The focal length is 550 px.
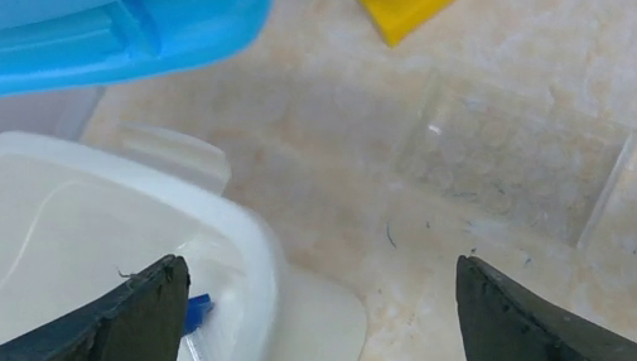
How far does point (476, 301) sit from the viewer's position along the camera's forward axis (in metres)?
0.129

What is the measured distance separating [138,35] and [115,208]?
219mm

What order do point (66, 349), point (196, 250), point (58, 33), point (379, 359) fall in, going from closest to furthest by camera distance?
point (66, 349) < point (58, 33) < point (379, 359) < point (196, 250)

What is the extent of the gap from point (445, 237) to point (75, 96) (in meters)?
0.406

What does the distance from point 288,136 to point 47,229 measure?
18.8 centimetres

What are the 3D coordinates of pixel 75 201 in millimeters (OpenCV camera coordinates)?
(-161, 14, 359)

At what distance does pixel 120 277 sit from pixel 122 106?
0.190 metres

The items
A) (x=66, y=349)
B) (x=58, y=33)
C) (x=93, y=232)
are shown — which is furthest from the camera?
(x=93, y=232)

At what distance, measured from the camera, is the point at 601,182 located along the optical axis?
33.5cm

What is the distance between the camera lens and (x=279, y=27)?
0.476m

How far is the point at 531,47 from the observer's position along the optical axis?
37.6 cm

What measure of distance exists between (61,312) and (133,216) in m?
0.084

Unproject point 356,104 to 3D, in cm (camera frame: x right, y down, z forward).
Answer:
(2.9, -5.8, 42.3)

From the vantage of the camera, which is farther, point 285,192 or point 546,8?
point 285,192

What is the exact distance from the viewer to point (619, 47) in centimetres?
35.2

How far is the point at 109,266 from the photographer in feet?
1.337

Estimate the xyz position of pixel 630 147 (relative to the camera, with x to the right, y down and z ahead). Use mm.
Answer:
(192, -20, 333)

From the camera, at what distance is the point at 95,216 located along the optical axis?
380 mm

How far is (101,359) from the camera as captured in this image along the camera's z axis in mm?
88

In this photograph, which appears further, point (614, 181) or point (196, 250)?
point (196, 250)

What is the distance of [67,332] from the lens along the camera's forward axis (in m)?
0.091

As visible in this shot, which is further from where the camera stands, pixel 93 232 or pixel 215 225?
pixel 93 232

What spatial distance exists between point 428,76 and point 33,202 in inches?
11.13
